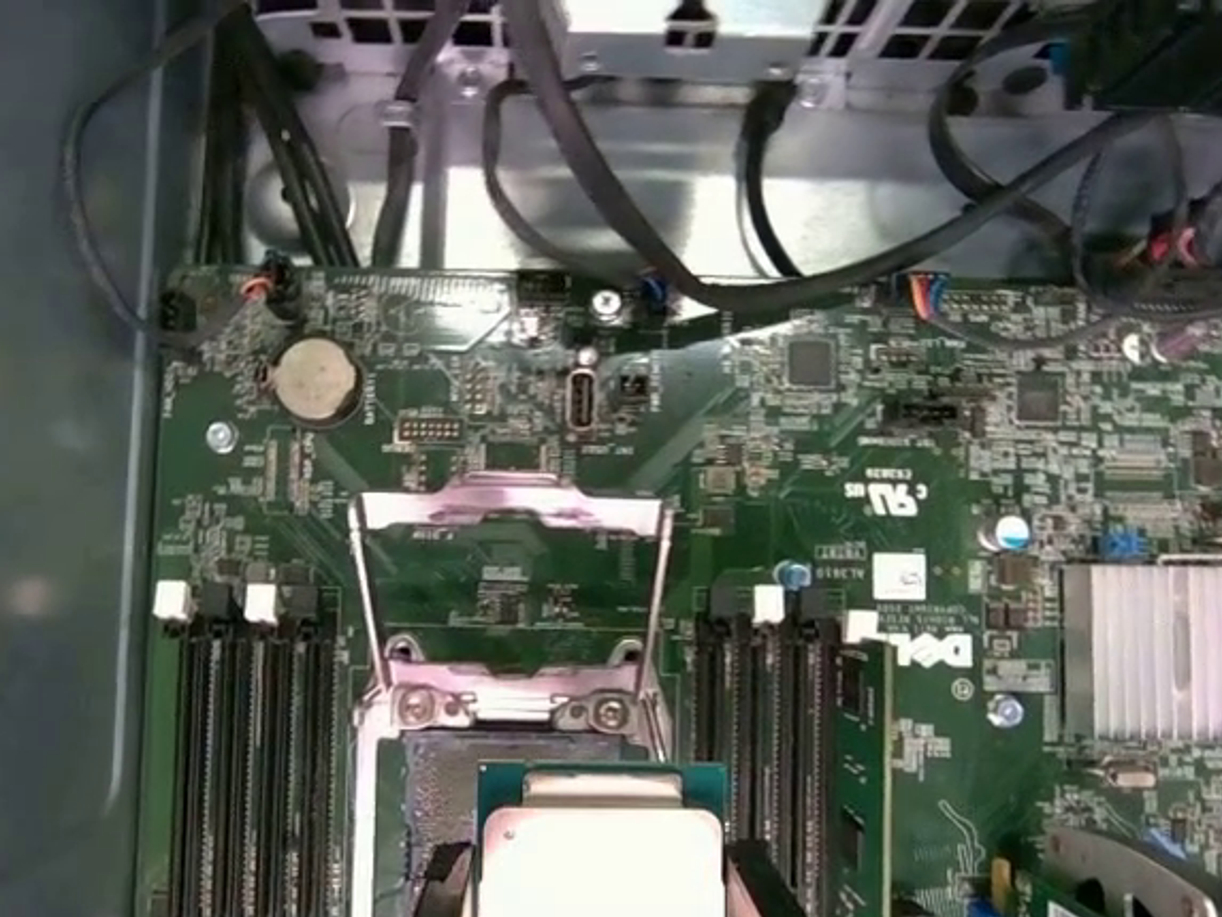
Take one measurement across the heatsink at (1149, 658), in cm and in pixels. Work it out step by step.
Real size ≈ 4.1 cm
Endpoints: (1149, 566), (1149, 738)
Size in the image = 738 - 566 = 172 px
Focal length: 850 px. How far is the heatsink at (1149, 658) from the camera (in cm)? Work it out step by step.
Depth = focal length × real size / size in the image = 850 × 4.1 / 172 = 20.3 cm
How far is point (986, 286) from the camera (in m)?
0.217
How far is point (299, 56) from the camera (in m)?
0.230
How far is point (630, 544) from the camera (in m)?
0.211
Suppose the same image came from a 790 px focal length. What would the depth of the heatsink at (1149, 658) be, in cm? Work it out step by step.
Depth = focal length × real size / size in the image = 790 × 4.1 / 172 = 18.8 cm
